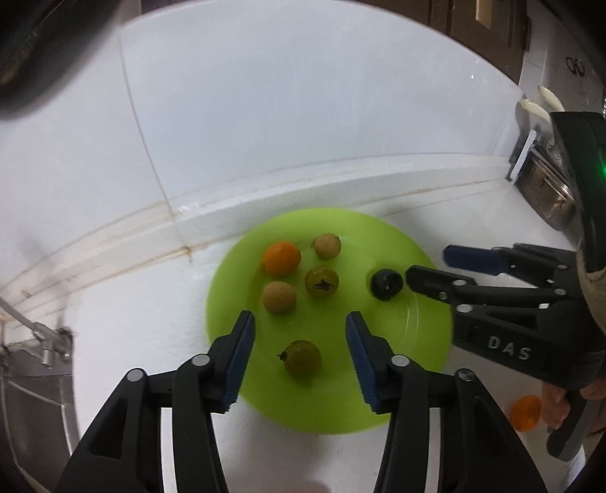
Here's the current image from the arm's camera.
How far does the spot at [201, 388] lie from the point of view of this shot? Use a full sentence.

The spot at [201, 388] sits 6.6 cm from the camera.

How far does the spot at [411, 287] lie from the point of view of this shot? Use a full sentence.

The spot at [411, 287] sits 14.9 cm from the camera.

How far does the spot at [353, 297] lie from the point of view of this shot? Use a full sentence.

The spot at [353, 297] sits 20.8 cm from the camera.

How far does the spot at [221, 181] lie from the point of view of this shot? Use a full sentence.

The spot at [221, 181] sits 21.7 cm from the camera.

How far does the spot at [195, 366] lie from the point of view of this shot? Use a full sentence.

The spot at [195, 366] sits 7.3 cm from the camera.

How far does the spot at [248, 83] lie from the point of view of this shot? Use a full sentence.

The spot at [248, 83] sits 15.1 cm from the camera.

